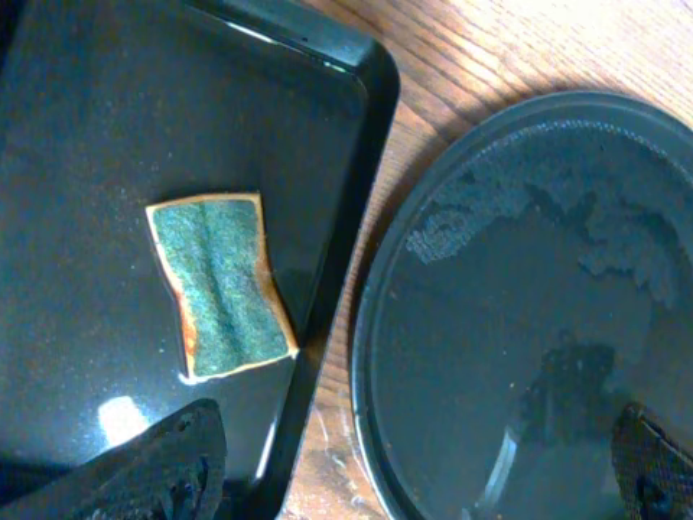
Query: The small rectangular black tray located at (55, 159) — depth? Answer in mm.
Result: Estimated at 229 mm.
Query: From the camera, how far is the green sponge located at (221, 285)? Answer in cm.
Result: Maybe 24.1 cm.
